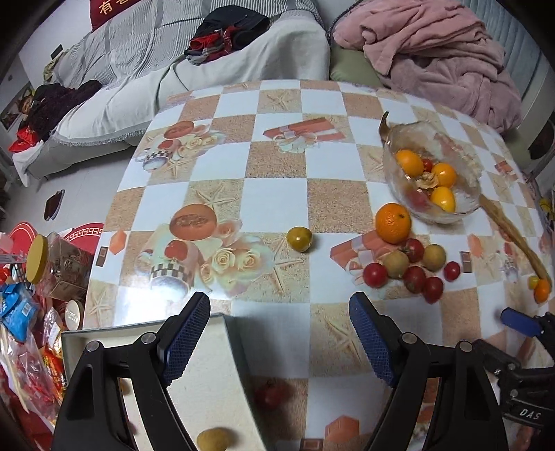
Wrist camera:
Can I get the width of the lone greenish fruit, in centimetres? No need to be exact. 2
